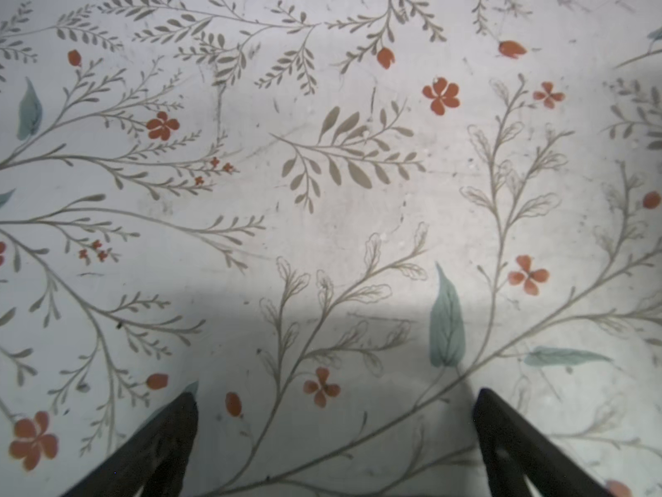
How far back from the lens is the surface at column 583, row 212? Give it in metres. 0.111 m.
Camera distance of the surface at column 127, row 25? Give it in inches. 5.7 in.
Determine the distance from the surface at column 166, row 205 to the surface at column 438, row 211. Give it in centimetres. 11.7 cm.
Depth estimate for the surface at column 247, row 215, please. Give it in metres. 0.119 m.
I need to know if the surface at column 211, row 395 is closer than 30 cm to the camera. Yes.
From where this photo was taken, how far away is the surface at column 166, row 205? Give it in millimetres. 123 mm.
